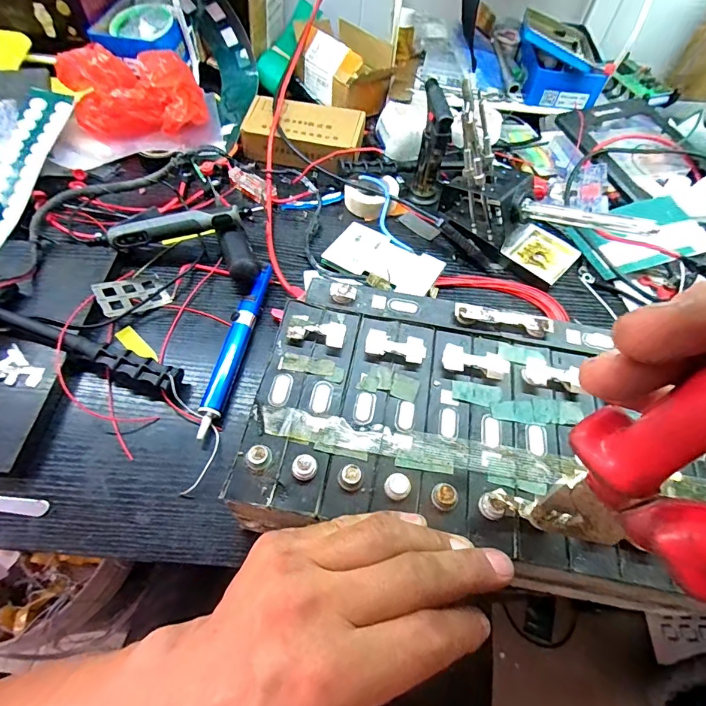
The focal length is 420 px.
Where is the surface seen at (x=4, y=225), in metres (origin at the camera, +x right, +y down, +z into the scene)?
(-0.371, -0.136, 0.447)

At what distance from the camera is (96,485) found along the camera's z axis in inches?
13.15

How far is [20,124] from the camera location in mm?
483

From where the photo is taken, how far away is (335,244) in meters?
0.471

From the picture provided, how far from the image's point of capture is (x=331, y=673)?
157 millimetres

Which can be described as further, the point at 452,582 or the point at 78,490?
the point at 78,490

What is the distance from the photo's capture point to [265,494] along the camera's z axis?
0.788 feet

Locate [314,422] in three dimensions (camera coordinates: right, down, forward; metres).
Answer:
(-0.024, 0.044, 0.268)

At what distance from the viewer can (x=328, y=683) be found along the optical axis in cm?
15.6

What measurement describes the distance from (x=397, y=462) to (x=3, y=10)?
2.531ft

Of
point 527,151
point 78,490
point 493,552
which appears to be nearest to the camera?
point 493,552

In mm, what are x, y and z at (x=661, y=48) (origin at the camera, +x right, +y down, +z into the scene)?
(506, -499, 688)

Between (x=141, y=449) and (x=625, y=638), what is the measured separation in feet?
3.284

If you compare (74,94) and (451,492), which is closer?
(451,492)

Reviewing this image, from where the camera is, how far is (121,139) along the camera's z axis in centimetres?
53.8

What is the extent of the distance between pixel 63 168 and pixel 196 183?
0.489 feet

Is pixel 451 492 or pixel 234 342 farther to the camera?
pixel 234 342

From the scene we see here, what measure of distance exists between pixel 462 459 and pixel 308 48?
2.053ft

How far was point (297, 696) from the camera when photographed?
6.23 inches

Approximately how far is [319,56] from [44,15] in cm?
36.2

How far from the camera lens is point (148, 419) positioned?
1.199ft

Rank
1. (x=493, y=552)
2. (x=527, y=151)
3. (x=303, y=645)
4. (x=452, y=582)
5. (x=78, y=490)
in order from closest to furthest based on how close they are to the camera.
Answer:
(x=303, y=645) → (x=452, y=582) → (x=493, y=552) → (x=78, y=490) → (x=527, y=151)

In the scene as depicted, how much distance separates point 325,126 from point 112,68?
252 millimetres
